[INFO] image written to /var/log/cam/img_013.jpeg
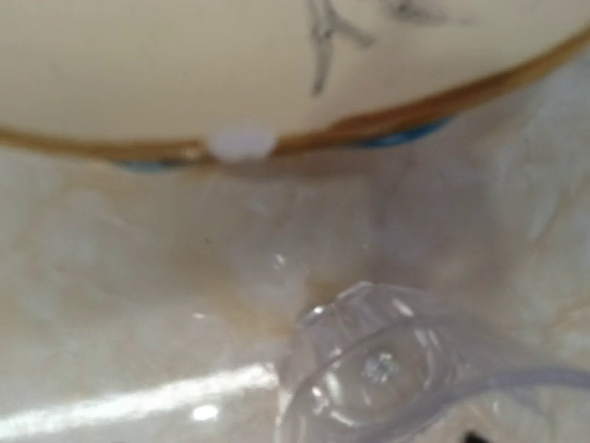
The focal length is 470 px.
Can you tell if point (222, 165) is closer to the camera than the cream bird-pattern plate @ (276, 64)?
nope
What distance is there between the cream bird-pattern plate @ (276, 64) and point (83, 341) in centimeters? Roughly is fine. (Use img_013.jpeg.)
12 centimeters
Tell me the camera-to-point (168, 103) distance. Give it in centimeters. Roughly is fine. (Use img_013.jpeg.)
8 centimeters
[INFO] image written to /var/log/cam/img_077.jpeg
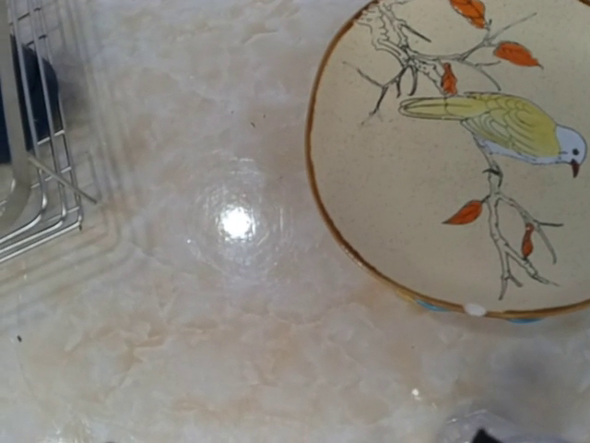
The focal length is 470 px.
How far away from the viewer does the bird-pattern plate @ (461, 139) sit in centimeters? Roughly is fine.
24 centimeters
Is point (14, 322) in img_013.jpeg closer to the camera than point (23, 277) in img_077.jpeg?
yep
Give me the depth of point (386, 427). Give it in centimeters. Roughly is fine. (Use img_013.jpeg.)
16 centimeters
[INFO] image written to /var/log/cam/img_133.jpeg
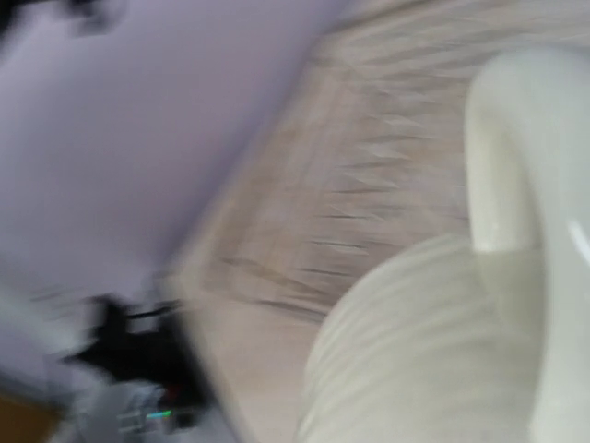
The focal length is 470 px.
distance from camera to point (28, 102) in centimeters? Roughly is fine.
61 centimeters
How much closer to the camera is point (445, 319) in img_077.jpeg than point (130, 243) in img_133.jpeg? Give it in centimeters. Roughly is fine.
48 centimeters
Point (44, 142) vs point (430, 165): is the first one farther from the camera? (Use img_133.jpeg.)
yep
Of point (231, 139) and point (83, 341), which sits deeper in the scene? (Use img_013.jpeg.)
point (83, 341)
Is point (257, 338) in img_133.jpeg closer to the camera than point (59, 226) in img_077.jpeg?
nope
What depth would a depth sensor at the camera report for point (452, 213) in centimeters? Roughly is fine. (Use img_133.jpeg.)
40 centimeters
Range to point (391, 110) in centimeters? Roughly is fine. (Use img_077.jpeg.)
26 centimeters
